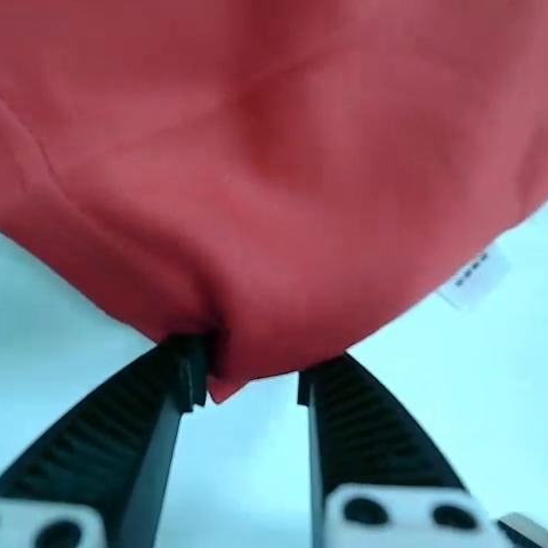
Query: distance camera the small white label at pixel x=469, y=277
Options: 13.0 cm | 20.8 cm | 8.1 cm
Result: 13.0 cm
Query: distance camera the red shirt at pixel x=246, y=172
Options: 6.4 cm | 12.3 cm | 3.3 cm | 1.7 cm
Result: 12.3 cm
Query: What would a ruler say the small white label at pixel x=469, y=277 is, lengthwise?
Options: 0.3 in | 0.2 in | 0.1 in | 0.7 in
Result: 0.7 in
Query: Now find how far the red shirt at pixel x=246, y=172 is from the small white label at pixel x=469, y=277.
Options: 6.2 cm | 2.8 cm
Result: 6.2 cm
